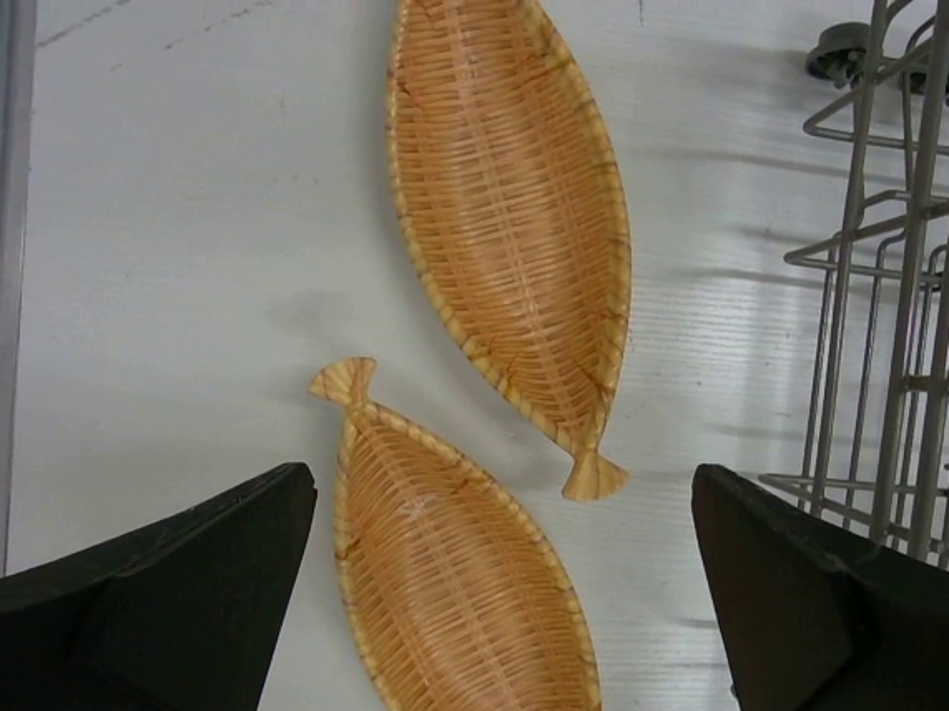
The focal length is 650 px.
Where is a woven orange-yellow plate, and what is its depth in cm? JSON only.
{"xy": [507, 191], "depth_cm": 32.6}
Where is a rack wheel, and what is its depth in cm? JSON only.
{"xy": [836, 58], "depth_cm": 32.5}
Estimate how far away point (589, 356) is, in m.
0.316
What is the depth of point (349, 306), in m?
0.329
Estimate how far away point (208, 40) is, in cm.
31.5
